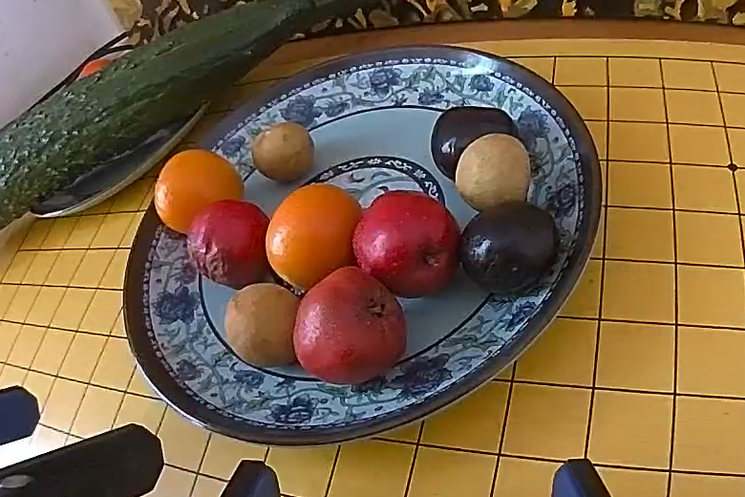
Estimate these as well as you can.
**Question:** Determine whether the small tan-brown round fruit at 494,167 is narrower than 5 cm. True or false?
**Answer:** true

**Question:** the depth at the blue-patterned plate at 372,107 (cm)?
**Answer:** 24

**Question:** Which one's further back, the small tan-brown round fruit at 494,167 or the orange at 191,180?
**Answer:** orange

